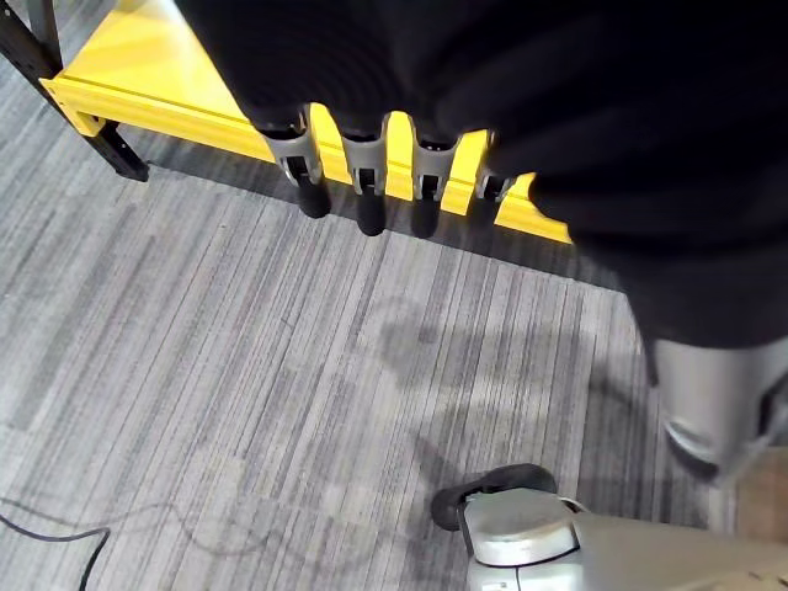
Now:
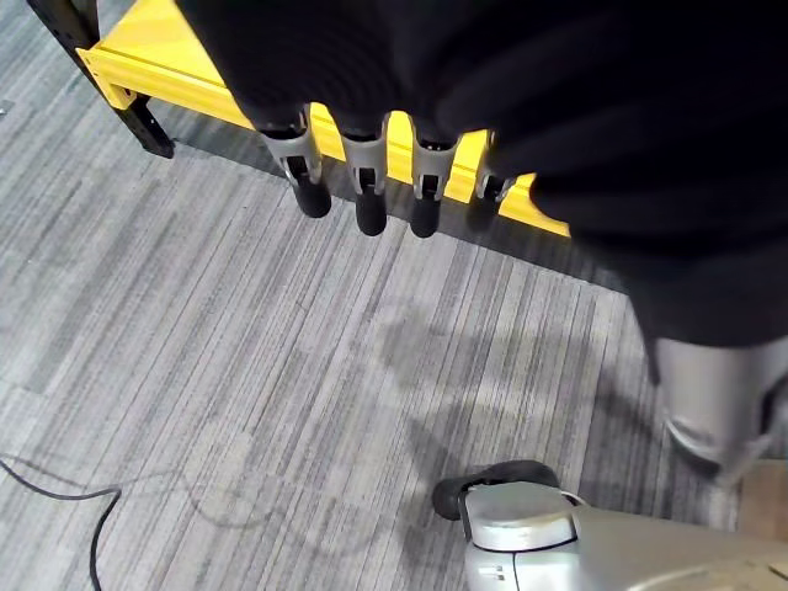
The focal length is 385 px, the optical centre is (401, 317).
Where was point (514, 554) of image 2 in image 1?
[517, 569]
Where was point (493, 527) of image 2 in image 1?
[494, 542]
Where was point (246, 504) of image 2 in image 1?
[242, 530]
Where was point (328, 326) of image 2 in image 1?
[315, 342]
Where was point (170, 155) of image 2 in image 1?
[145, 178]
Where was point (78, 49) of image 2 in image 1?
[41, 79]
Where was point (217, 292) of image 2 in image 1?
[200, 314]
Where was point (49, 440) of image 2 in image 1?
[37, 478]
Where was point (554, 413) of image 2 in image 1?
[548, 413]
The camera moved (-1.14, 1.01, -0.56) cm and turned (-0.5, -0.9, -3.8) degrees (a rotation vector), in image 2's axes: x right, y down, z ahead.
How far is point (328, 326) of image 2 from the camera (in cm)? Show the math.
Match in image 1: (315, 342)
Lens distortion: small
Without the rotation = (315, 342) rotated by (0.5, 0.9, 3.8) degrees = (320, 333)
Parallax in x = 320 - 328 = -8 px, too small to triangulate
Depth by eye ≈ 62.4 cm
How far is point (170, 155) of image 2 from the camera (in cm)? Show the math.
Match in image 1: (145, 178)
Lens distortion: small
Without the rotation = (145, 178) rotated by (0.5, 0.9, 3.8) degrees = (163, 159)
Parallax in x = 163 - 170 = -7 px, too small to triangulate
Depth by eye ≈ 71.5 cm
